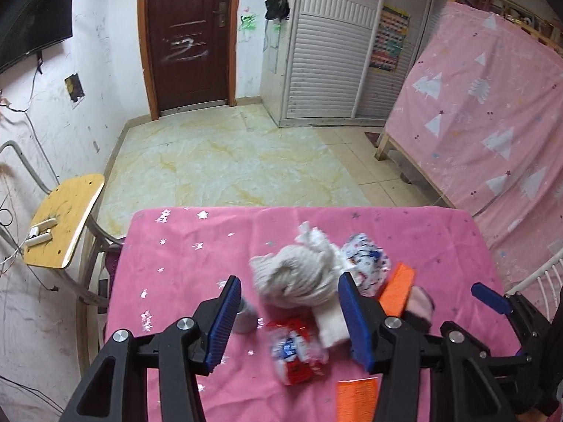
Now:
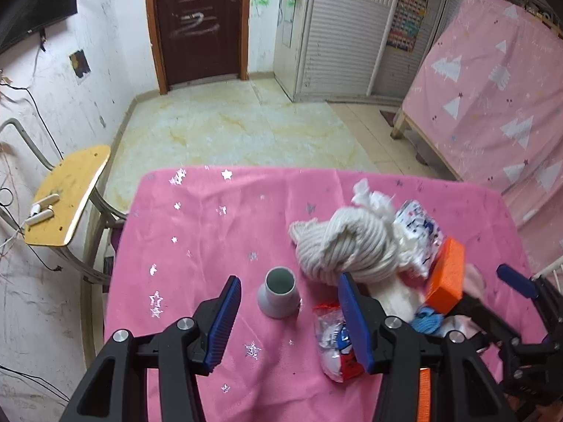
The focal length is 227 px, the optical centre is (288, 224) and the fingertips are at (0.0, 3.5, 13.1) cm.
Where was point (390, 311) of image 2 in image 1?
[330, 330]
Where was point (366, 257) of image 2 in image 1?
[302, 285]
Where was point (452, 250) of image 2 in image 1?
[399, 274]
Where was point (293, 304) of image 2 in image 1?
[251, 321]
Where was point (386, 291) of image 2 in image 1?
[326, 313]
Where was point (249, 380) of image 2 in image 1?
[218, 382]
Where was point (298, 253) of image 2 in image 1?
[253, 282]
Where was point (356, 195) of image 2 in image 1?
[300, 234]
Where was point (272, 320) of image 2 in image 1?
[236, 334]
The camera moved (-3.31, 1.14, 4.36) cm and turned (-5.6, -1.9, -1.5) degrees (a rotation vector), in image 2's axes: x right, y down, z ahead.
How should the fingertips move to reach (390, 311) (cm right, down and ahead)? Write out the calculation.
In image 1: (330, 330)
Lens distortion: too large to triangulate
Estimated depth: about 14.1 cm
Right of the camera: about 7.3 cm
Down from the camera: about 6.2 cm
Offset = (right, down, depth) - fingertips = (7.3, 6.2, 14.1) - (0.0, 3.5, 13.1) = (7.3, 2.7, 1.0) cm
Is that point where the fingertips would close? no
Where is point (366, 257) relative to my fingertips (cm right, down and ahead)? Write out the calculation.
In image 1: (302, 285)
Lens distortion: small
With the camera's turn undone = (302, 285) rotated by (5.6, 1.9, 1.5) degrees = (308, 262)
Disparity in x = 308 - 366 = -58 px
Pixels from centre = 308 - 288 = 20 px
Depth = (focal length * move right - pixels from centre * move ahead) / disparity = (227 * (-3.31) - 20 * 4.36) / (-58) = (-751.37 - 87.2) / (-58) = -838.57 / (-58) = 14.5 cm
Right of the camera: about 5.2 cm
Down from the camera: about 2.2 cm
Offset = (right, down, depth) - fingertips = (5.2, 2.2, 14.5) - (0.0, 3.5, 13.1) = (5.2, -1.3, 1.4) cm
Is that point where the fingertips would close? no
